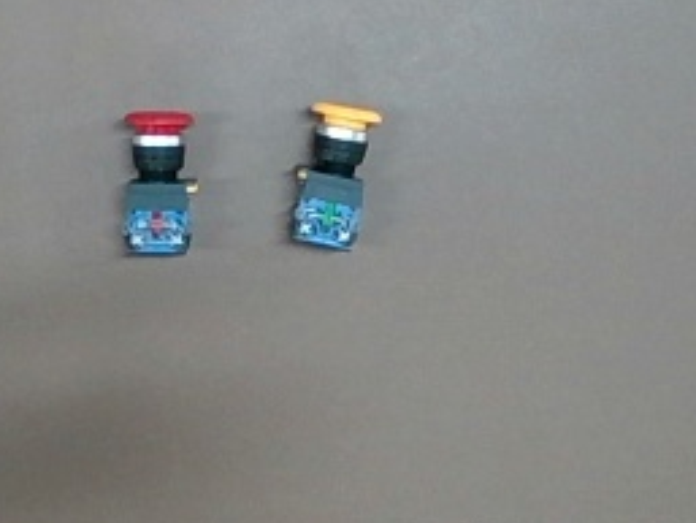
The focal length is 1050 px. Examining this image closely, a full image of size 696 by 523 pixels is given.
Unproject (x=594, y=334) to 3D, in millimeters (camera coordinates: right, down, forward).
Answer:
(139, 40, 622)

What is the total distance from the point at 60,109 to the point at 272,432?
0.22 m

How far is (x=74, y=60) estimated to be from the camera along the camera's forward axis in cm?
57.0

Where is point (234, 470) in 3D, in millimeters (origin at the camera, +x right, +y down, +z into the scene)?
(-66, 119, 609)

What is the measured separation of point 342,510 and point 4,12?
0.34 m

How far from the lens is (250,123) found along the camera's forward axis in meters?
0.59

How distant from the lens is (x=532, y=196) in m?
0.61

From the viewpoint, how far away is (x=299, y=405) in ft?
2.00

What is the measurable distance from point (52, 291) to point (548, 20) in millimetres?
319

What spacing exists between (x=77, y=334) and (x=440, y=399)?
210mm

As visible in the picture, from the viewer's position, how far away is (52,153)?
57.6 centimetres

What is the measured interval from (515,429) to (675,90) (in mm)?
213

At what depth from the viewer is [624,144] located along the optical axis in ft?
2.00

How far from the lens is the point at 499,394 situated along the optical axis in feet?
2.04

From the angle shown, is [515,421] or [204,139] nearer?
[204,139]

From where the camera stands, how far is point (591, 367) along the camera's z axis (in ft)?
2.05

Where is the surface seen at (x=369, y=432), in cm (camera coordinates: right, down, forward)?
(1.1, 9.7, 61.5)

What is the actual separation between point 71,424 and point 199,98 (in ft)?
0.65

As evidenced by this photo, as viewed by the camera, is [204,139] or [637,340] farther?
[637,340]

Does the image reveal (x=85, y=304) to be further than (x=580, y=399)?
No

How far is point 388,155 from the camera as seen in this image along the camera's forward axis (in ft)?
1.96
